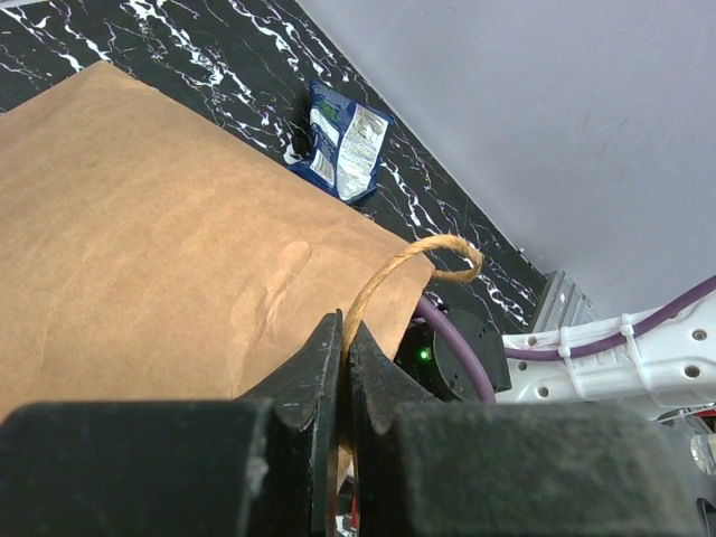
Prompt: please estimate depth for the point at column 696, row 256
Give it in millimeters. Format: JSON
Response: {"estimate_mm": 639}

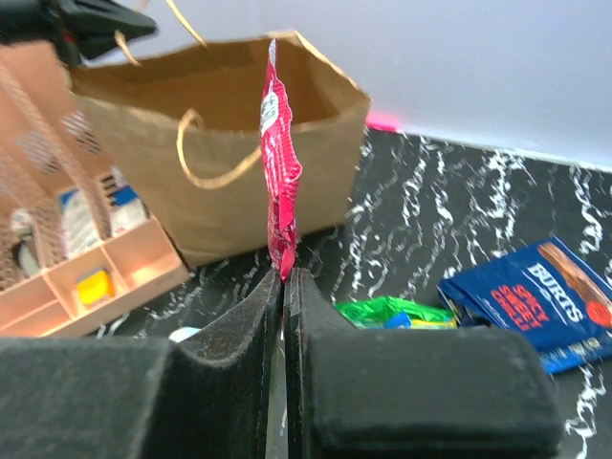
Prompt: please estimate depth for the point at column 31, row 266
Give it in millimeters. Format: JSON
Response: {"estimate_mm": 581}

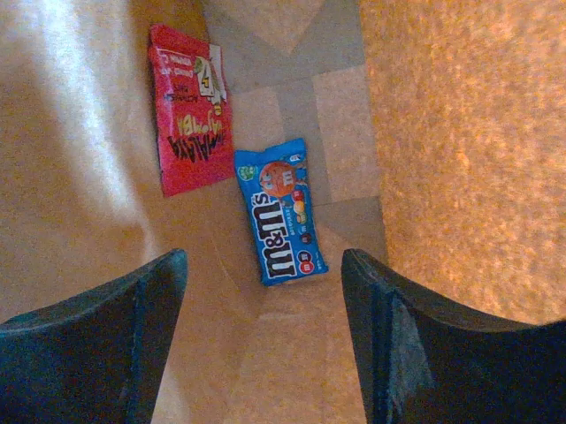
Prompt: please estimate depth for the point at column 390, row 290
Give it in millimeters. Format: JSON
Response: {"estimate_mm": 95}

